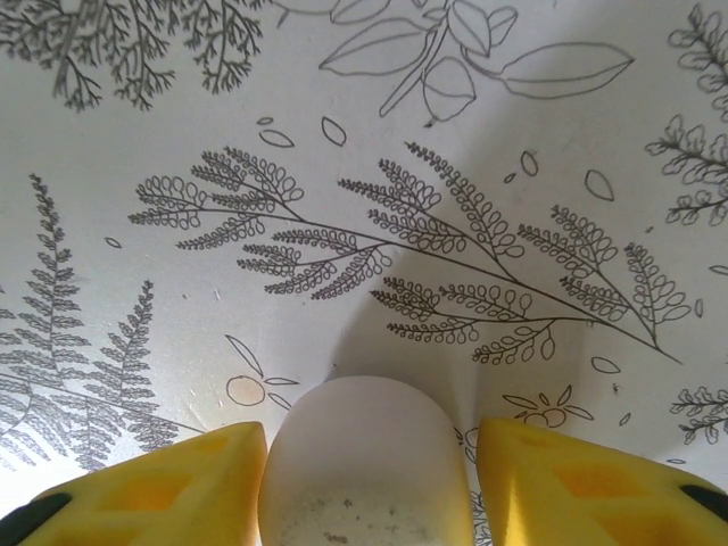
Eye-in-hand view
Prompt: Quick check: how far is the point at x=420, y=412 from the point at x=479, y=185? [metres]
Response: 0.044 metres.

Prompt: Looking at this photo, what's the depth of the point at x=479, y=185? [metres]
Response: 0.079 metres.

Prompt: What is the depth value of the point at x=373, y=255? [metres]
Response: 0.085 metres.

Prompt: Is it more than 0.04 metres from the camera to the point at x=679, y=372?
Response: Yes.

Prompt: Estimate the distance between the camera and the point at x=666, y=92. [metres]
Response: 0.072 metres.

